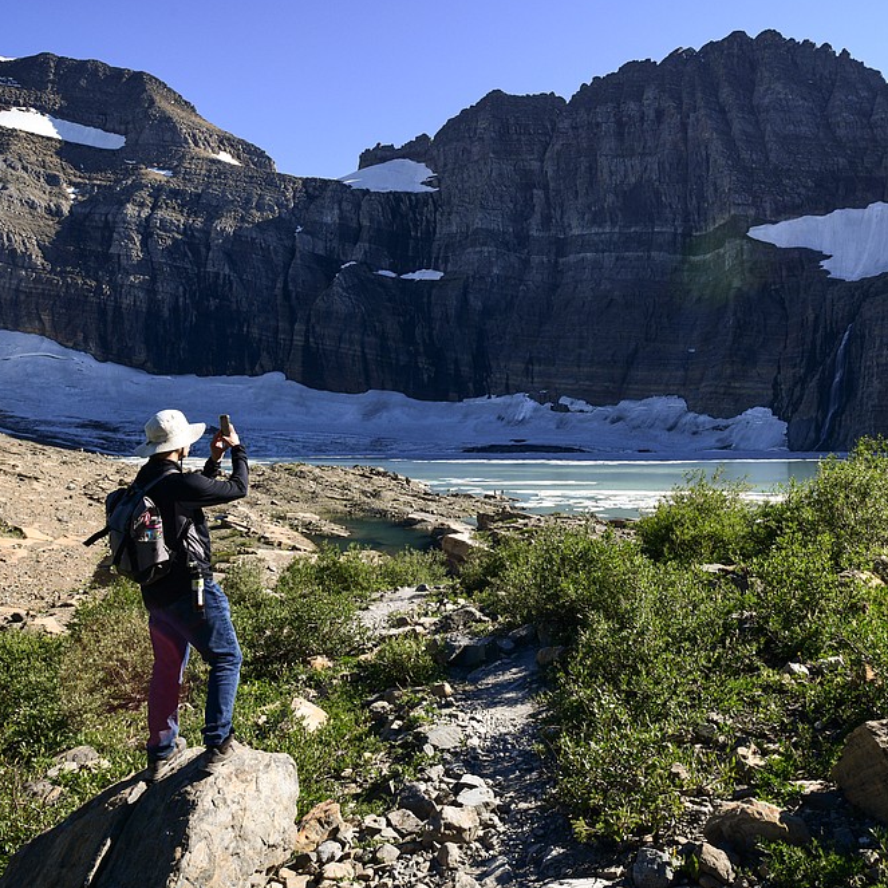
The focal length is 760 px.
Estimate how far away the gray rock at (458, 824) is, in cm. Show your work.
Edge pixels: (431, 824), (480, 824)
Actual size: about 30.8 cm
Apparent size = 480 - 431 = 49 px
Depth = focal length * actual size / apparent size = 760 * 30.8 / 49 = 477.7 cm
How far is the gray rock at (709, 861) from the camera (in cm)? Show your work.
Edge pixels: (702, 841), (726, 886)
Actual size: about 25.1 cm
Apparent size = sqrt((726 - 702)^2 + (886 - 841)^2) = 51 px
Depth = focal length * actual size / apparent size = 760 * 25.1 / 51 = 374.0 cm
